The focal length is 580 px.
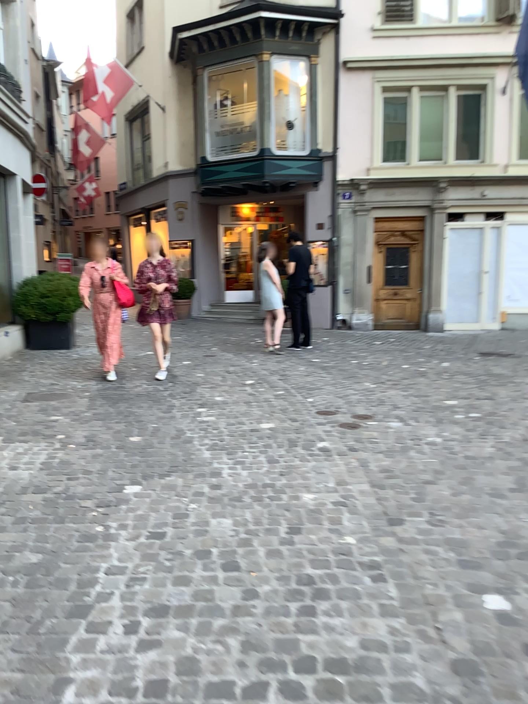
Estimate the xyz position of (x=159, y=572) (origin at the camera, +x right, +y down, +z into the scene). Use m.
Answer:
(-0.44, 0.97, 2.48)

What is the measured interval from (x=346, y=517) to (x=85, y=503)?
141cm

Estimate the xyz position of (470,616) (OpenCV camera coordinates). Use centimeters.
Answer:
(78, 102, 218)

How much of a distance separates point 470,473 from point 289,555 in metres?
1.56

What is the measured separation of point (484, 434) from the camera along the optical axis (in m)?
4.46

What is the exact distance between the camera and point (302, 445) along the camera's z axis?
14.0ft

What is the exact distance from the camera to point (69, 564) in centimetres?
254

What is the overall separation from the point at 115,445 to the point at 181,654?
238 centimetres

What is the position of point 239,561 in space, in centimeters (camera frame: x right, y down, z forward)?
(-10, 96, 259)

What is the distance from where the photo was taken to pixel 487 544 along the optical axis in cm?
273

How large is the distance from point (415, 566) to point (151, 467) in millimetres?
1848

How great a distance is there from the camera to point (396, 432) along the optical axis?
4.60 meters

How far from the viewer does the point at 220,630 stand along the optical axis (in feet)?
6.91

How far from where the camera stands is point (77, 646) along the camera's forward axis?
78.7 inches

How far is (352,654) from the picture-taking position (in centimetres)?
198

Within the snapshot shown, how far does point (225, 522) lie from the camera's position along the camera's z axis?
298cm

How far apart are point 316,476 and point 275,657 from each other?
1733mm
